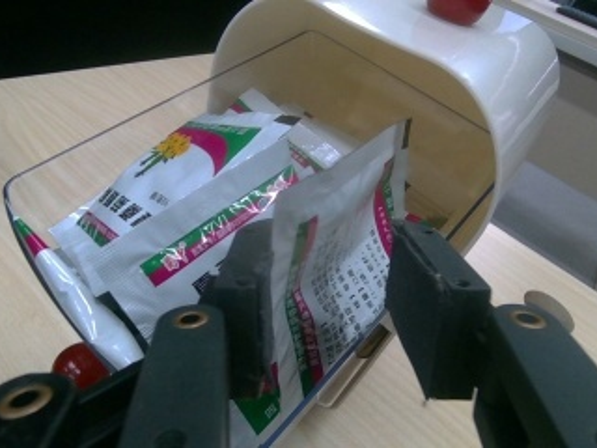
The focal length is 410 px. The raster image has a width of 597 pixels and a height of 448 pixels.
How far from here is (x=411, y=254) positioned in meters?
0.087

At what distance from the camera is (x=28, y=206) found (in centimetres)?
14.1

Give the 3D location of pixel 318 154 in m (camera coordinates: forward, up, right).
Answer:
(0.187, 0.032, 0.009)

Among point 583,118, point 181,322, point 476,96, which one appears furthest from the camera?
point 583,118

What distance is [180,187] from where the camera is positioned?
13.5 centimetres

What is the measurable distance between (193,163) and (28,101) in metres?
0.355

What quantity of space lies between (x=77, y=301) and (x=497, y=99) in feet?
0.456

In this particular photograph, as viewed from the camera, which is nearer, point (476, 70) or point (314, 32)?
point (476, 70)

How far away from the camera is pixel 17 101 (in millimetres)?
390

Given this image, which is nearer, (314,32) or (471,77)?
(471,77)

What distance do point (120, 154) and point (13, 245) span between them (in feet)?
0.579

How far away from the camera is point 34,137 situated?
361 millimetres

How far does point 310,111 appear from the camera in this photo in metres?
0.234

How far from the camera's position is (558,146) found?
4.473 ft

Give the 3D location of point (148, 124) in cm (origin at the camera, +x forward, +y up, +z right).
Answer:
(16.4, 4.1, -6.1)

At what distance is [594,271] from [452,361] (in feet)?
6.181

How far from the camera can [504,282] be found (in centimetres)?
39.5

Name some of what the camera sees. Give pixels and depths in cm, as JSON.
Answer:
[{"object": "drawer", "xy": [41, 187], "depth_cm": 14.5}]
